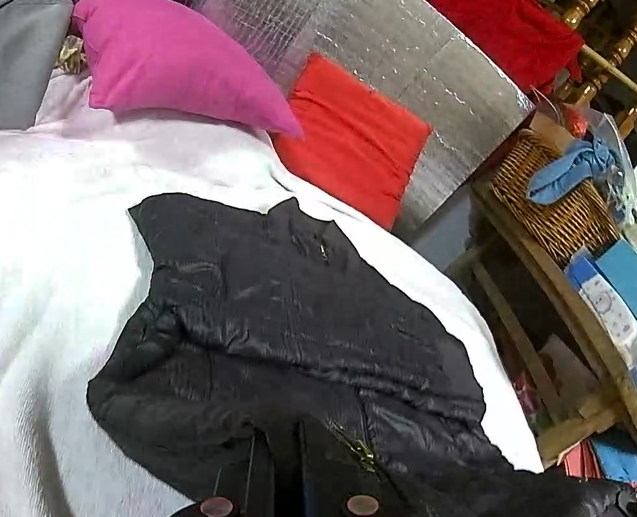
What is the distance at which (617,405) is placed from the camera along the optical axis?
65.9 centimetres

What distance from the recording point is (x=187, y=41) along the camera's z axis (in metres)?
0.475

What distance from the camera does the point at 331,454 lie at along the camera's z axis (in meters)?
0.092

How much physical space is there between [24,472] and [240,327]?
0.218 m

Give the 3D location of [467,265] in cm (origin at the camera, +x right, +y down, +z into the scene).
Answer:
(51.9, 1.2, 131.3)

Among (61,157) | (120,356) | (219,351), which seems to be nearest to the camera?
(120,356)

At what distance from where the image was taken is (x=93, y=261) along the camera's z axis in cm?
31.4

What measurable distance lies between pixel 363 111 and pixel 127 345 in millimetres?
893

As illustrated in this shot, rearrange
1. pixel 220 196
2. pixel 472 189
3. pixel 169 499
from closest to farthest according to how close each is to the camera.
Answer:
1. pixel 169 499
2. pixel 220 196
3. pixel 472 189

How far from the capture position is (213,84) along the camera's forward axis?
50.5 cm

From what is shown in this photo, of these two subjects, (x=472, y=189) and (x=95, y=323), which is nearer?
(x=95, y=323)

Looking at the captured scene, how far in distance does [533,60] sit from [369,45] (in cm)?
49.5

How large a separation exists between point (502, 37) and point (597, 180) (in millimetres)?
481

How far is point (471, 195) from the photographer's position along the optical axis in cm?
120.8

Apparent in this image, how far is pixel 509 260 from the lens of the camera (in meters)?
1.227

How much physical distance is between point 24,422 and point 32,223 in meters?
0.199

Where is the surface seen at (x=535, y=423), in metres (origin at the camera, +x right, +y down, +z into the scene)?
(0.600, 0.413, 0.887)

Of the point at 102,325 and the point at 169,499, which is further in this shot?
the point at 102,325

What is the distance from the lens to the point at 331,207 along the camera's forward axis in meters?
0.804

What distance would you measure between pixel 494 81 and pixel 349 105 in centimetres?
44.1

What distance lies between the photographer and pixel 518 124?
1025 millimetres

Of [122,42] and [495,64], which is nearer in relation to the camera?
[122,42]

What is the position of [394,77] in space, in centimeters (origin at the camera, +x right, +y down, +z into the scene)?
(21.2, -50.2, 99.3)
